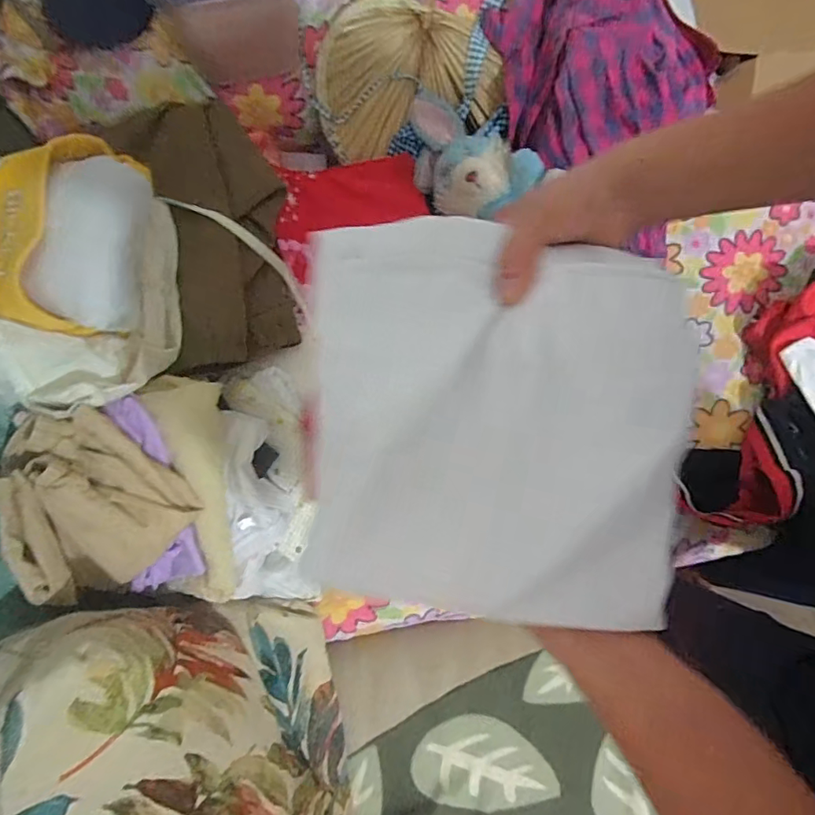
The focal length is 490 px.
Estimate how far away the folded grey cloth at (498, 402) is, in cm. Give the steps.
Opposite edges: (493, 221), (496, 621)
Real span ≈ 23.7 cm
Span in pixels = sqrt((496 - 493)^2 + (621 - 221)^2) = 400 px
Depth = focal length * real span / span in pixels = 490 * 23.7 / 400 = 29.0 cm
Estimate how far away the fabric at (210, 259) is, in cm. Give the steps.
Opposite edges: (173, 105), (252, 360)
Real span ≈ 33.6 cm
Span in pixels = sqrt((252 - 173)^2 + (360 - 105)^2) = 267 px
Depth = focal length * real span / span in pixels = 490 * 33.6 / 267 = 61.7 cm
